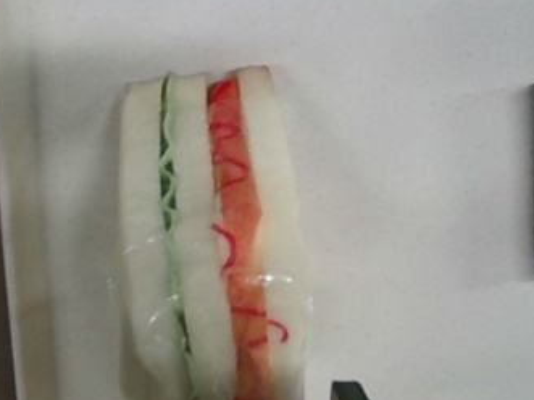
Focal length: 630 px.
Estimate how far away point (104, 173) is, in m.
0.213
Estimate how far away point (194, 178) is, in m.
0.173
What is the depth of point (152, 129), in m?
0.187
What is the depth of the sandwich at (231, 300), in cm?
16.0
